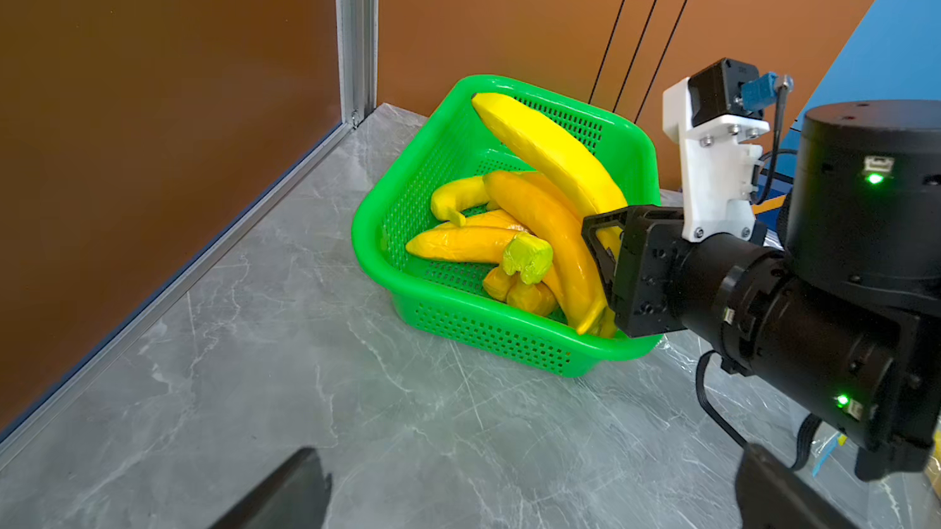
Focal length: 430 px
How much distance separates the camera from the basket at pixel [371, 264]? Answer in centimetres. Answer: 30.1
what sideways move puts the gripper in line with the basket at pixel [371, 264]? Answer in centimetres. Use signs: + is right. Answer: -11.5
